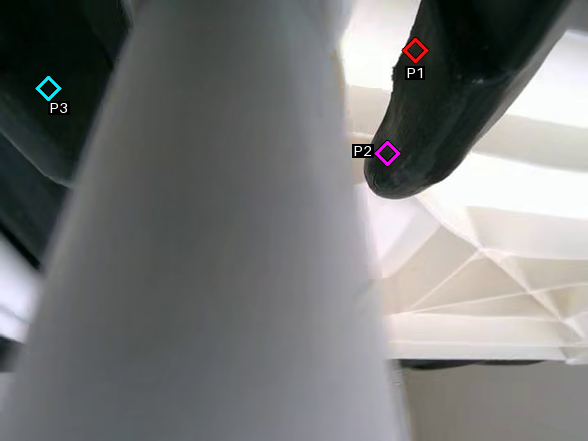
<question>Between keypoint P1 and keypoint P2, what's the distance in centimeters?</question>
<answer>2.1 cm</answer>
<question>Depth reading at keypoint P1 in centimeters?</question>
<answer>6.7 cm</answer>
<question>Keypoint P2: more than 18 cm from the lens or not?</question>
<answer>no</answer>
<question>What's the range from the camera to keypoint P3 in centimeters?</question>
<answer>6.5 cm</answer>
